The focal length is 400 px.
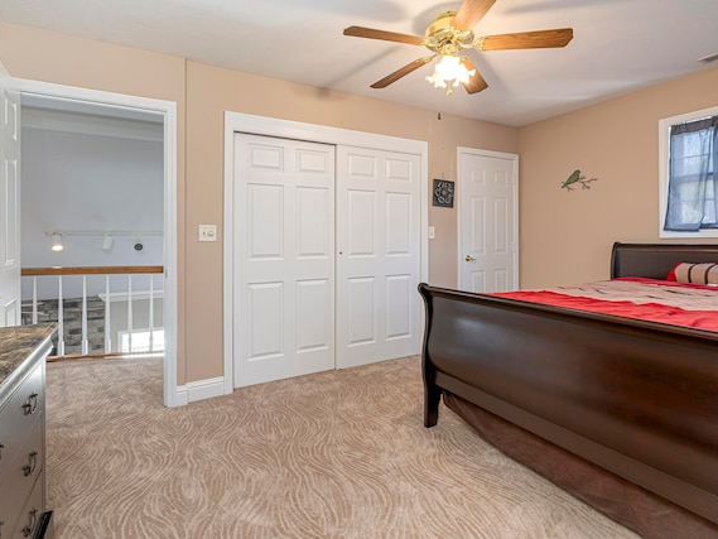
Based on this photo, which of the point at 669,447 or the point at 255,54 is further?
the point at 255,54

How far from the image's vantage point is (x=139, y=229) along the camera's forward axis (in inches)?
232

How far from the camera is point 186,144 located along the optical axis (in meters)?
2.80

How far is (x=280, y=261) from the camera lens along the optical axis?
3.25 metres

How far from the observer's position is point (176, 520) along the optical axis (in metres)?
1.61

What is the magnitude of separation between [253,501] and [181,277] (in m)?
1.64

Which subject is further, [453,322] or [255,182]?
[255,182]

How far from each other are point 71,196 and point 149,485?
5.01 meters

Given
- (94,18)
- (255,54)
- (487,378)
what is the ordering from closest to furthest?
(487,378) < (94,18) < (255,54)

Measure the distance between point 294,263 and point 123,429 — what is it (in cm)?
162

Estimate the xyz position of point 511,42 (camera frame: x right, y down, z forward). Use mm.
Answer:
(770, -1144, 1991)

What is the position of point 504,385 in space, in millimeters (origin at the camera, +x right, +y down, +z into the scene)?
(666, 532, 1814)

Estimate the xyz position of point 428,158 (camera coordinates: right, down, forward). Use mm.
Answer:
(680, -1084, 3873)

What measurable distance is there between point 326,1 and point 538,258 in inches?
132

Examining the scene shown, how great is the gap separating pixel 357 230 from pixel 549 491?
2.41m

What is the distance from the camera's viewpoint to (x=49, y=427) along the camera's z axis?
2.44 m

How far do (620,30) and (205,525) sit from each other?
11.2 ft

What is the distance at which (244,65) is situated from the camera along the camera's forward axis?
9.49ft

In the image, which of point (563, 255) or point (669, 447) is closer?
point (669, 447)

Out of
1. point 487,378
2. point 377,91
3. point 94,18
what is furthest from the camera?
point 377,91

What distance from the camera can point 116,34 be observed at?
8.09 feet

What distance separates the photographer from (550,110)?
388 cm

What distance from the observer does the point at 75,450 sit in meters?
2.17
